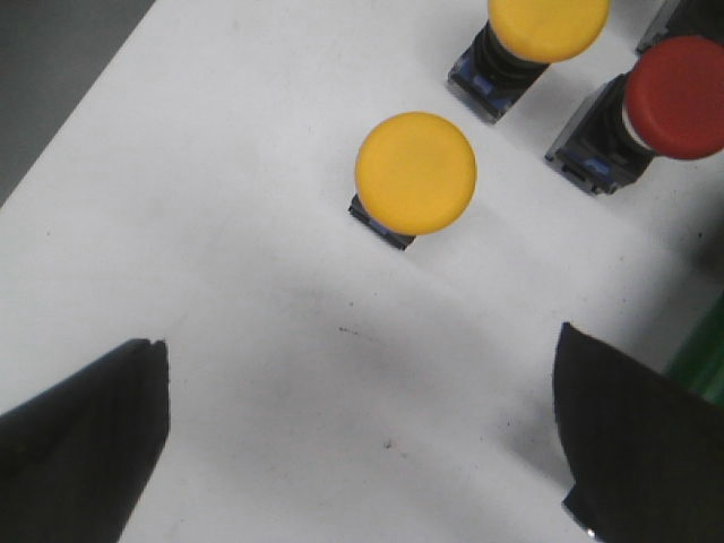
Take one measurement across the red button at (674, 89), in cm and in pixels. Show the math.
True size ≈ 3.7 cm
Opposite edges: (674, 39), (674, 157)
Size in the image = 157 − 39 = 118 px
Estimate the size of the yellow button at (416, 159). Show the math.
True size ≈ 3.8 cm
Opposite edges: (416, 112), (416, 234)
Size in the image = 234 − 112 = 122 px
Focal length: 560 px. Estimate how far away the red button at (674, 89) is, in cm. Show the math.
Depth = focal length × true size / size in the image = 560 × 3.7 / 118 = 17.6 cm
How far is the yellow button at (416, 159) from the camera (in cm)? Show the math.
Depth = focal length × true size / size in the image = 560 × 3.8 / 122 = 17.4 cm
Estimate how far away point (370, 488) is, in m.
0.244
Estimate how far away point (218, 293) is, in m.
0.248
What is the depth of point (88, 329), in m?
0.247
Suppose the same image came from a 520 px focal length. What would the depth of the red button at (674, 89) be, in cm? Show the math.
Depth = focal length × true size / size in the image = 520 × 3.7 / 118 = 16.3 cm
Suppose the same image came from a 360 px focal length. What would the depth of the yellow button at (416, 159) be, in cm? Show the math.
Depth = focal length × true size / size in the image = 360 × 3.8 / 122 = 11.2 cm
